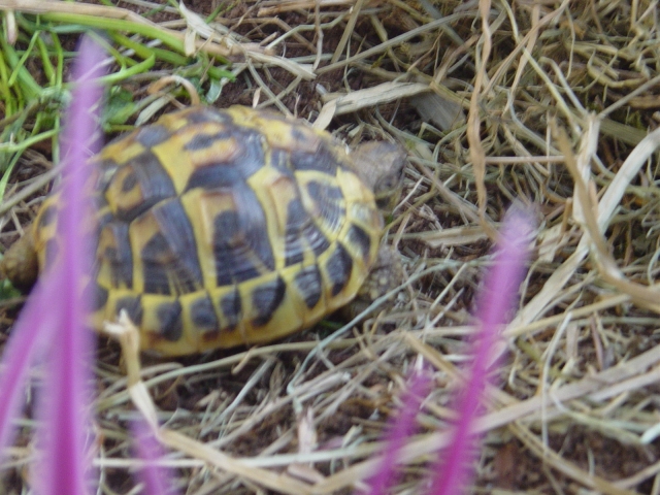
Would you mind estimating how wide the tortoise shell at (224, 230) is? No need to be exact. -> about 9cm
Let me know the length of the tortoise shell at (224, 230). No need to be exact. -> about 12cm
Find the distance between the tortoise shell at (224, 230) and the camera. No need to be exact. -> about 32cm
